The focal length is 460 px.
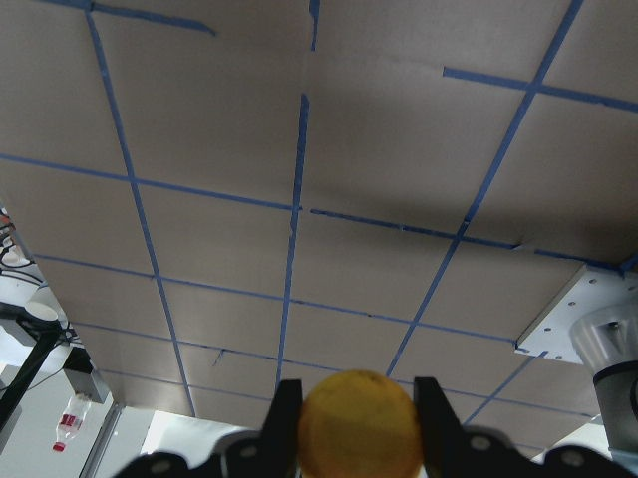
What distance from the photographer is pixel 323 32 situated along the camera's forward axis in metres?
0.47

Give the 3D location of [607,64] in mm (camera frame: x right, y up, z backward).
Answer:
(285, 174, -458)

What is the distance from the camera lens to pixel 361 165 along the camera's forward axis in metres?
0.60

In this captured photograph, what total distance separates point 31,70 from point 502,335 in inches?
32.66

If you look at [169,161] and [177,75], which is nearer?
[177,75]

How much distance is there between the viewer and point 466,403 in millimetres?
1079

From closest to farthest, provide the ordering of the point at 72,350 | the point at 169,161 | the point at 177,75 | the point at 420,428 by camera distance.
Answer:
the point at 420,428, the point at 177,75, the point at 169,161, the point at 72,350

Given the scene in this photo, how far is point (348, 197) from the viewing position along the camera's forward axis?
2.102 ft

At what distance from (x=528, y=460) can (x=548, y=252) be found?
62.6 cm

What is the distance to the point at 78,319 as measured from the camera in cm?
102.0

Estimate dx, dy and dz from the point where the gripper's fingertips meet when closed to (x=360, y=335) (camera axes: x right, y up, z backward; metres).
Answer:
(0.065, -0.131, -0.750)

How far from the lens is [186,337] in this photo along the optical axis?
1.02 meters

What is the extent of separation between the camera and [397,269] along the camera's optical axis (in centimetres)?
74.5

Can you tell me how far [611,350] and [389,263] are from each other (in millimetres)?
357

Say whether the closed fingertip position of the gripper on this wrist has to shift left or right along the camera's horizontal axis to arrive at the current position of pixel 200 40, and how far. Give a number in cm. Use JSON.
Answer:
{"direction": "left", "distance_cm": 14.1}

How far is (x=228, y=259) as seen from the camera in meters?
0.78

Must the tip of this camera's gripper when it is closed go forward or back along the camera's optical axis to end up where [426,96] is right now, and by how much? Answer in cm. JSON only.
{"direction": "forward", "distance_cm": 35.2}

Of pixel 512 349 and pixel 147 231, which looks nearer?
pixel 147 231

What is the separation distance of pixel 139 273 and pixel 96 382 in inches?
26.19

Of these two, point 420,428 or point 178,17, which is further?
point 178,17

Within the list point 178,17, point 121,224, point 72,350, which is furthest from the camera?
point 72,350

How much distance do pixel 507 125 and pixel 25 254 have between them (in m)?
0.90

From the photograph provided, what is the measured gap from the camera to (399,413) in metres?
0.14

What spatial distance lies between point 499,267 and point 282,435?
2.137 feet

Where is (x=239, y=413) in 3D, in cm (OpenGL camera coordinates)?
(-23.2, -49.9, -132.2)

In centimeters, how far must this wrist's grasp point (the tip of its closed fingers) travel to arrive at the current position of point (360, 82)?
42.0

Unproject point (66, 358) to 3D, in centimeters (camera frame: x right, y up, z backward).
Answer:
(-72.5, -33.9, -131.6)
